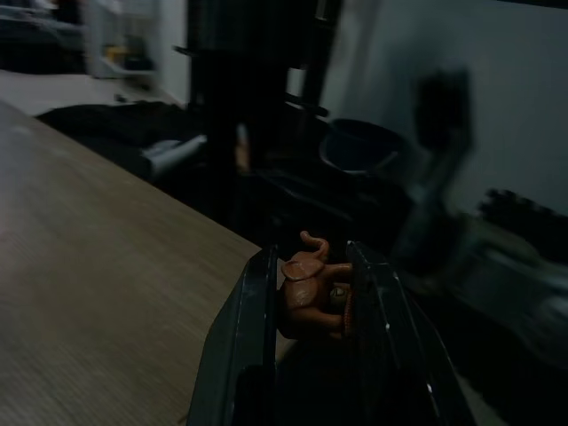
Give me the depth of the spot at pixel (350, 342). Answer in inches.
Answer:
3.7
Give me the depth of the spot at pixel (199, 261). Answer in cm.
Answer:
36.5
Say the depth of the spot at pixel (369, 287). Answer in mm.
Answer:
85
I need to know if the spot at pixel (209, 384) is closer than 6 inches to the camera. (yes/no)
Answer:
yes
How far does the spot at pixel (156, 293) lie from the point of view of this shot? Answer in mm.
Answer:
321
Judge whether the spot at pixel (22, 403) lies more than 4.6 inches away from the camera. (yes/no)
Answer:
yes
